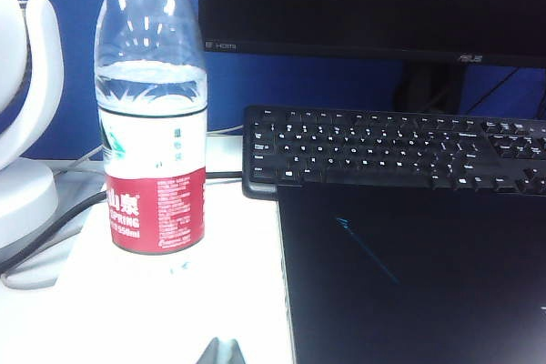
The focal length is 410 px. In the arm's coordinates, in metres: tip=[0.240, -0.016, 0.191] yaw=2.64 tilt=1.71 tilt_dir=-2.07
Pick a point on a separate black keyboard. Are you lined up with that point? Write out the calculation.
Separate black keyboard: pixel (294, 146)
Where the gripper would land, going straight down: below the picture
Gap right in the picture: about 0.042 m
Gap up in the picture: about 0.374 m
Picture right, in the arm's axes = (cos(yaw), sin(yaw)) = (cos(2.64), sin(2.64)) = (-0.877, 0.481)
Picture up, in the arm's axes = (-sin(yaw), cos(yaw)) = (-0.481, -0.877)
Move = gap right * picture right + gap up * picture up = 0.042 * (-0.877, 0.481) + 0.374 * (-0.481, -0.877) = (-0.217, -0.308) m
Goal = tip + move = (0.240, -0.016) + (-0.217, -0.308) = (0.023, -0.324) m
Length of the move = sqrt((-0.217)^2 + (-0.308)^2) = 0.377 m
Lined up (within 0.02 m)? 0.377 >= 0.02, so no
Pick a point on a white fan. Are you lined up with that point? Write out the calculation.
White fan: pixel (11, 193)
Where the gripper would land, going straight down: below the picture
Gap right in the picture: about -0.228 m
Gap up in the picture: about 0.282 m
Picture right, in the arm's axes = (cos(yaw), sin(yaw)) = (cos(2.64), sin(2.64)) = (-0.877, 0.481)
Picture up, in the arm's axes = (-sin(yaw), cos(yaw)) = (-0.481, -0.877)
Move = gap right * picture right + gap up * picture up = -0.228 * (-0.877, 0.481) + 0.282 * (-0.481, -0.877) = (0.064, -0.357) m
Goal = tip + move = (0.240, -0.016) + (0.064, -0.357) = (0.304, -0.373) m
Length of the move = sqrt(0.064^2 + (-0.357)^2) = 0.363 m
Lined up (within 0.02 m)? 0.363 >= 0.02, so no
